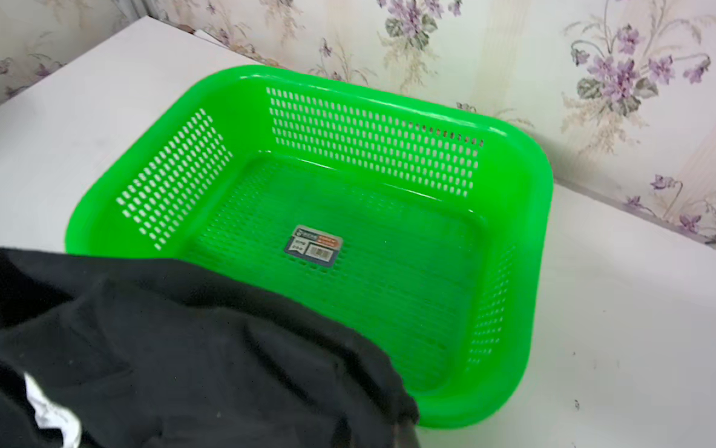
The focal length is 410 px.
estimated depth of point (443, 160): 16.6 in.
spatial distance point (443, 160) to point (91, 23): 26.0 in.
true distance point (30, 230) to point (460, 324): 18.6 in.
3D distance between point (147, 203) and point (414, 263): 10.3 in.
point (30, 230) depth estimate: 18.1 in.
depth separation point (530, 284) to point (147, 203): 3.9 in.
